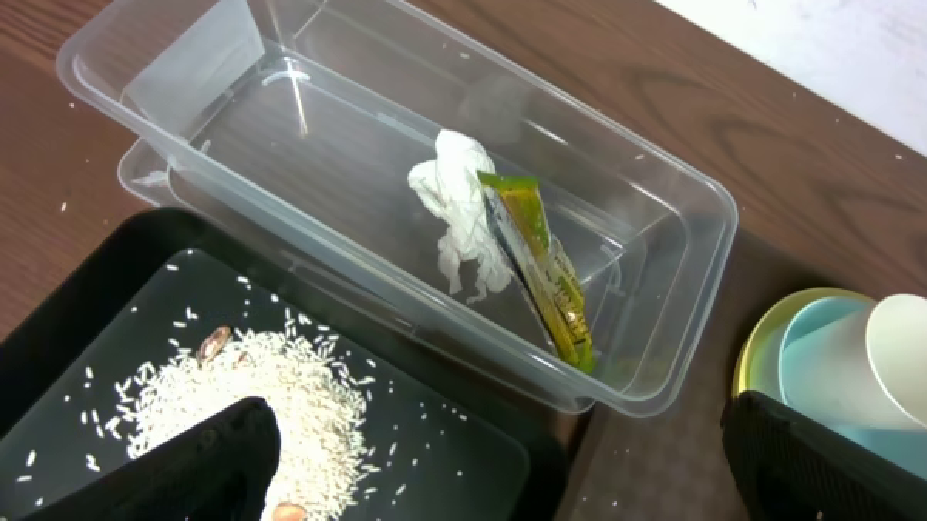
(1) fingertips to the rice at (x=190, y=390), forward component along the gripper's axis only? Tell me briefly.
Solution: Roughly 14.0 centimetres.
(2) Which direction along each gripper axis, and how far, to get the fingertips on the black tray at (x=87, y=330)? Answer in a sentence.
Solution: The gripper should go 22.4 centimetres left, 9.0 centimetres down and 15.2 centimetres forward.
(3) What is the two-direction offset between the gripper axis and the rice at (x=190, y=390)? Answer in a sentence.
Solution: To center the rice at (x=190, y=390) on the tool axis, the gripper moves 16.9 centimetres left and 12.1 centimetres down.
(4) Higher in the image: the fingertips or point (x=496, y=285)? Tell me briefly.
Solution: In the image, point (x=496, y=285) appears higher than the fingertips.
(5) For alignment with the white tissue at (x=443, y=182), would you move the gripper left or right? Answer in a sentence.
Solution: For the white tissue at (x=443, y=182), it's left.
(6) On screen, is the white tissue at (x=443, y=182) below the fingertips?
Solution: No.
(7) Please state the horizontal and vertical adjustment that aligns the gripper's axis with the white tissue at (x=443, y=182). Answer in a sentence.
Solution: Shift 3.3 centimetres left and 3.0 centimetres down.
